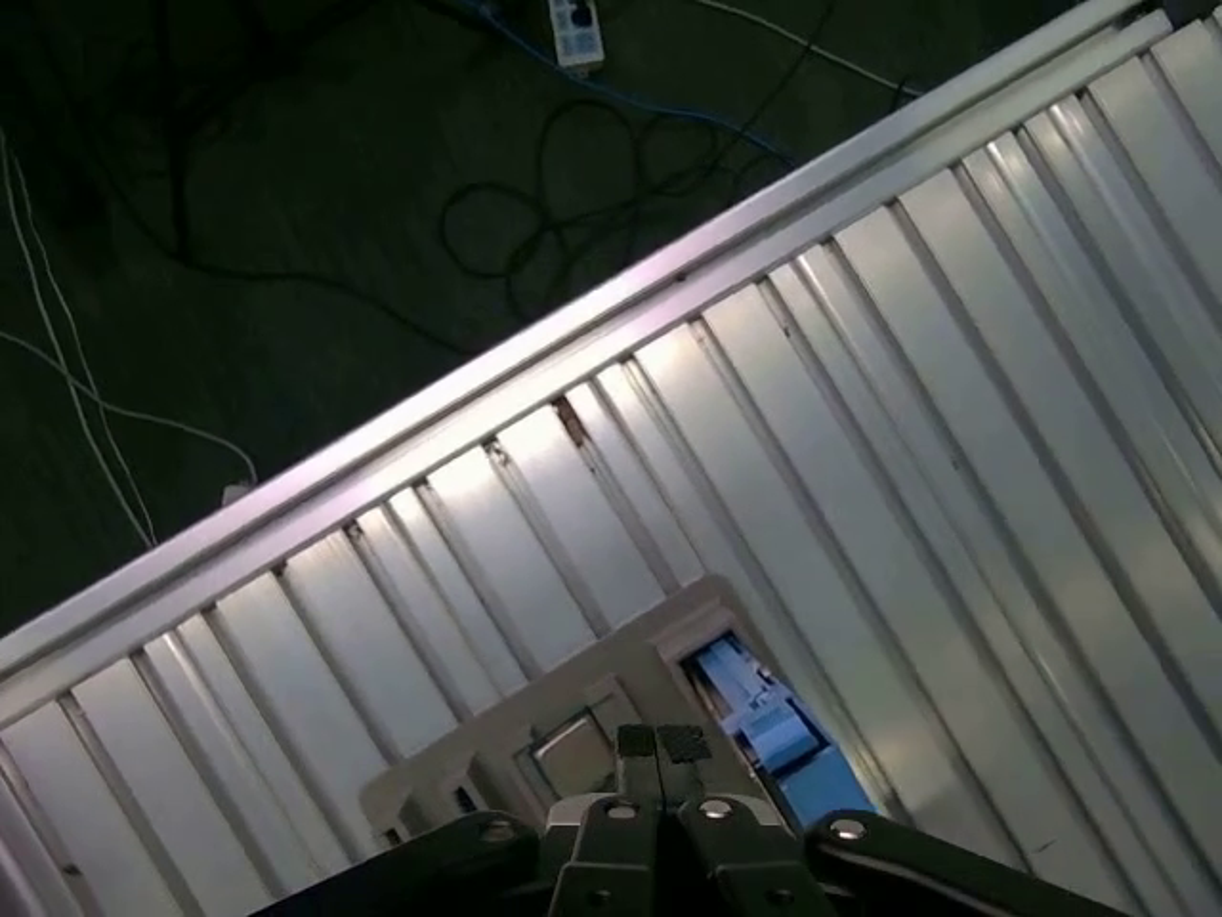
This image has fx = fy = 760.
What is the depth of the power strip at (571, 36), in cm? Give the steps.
Actual span ≈ 7.8 cm
Opposite edges: (553, 39), (601, 32)
Span in the image = √((601 − 553)² + (39 − 32)²) = 49 px
Distance = focal length × actual span ÷ span in the image = 760 × 7.8 ÷ 49 = 121.0 cm
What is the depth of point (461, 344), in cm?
121.4
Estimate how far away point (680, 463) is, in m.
0.381
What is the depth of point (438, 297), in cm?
121.4
